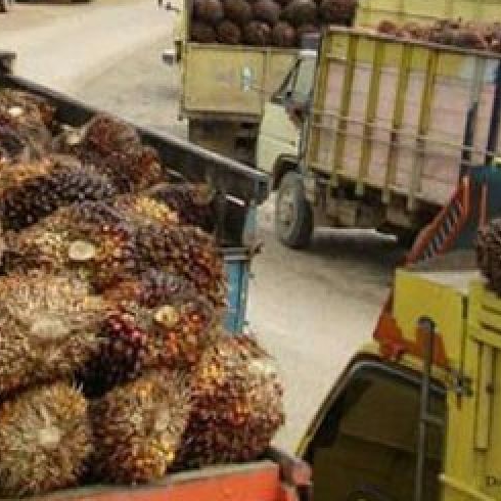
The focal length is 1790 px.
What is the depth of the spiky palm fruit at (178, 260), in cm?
513.7
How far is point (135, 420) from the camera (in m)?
4.38
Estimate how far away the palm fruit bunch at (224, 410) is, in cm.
464.5
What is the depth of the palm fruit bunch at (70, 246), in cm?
494.5
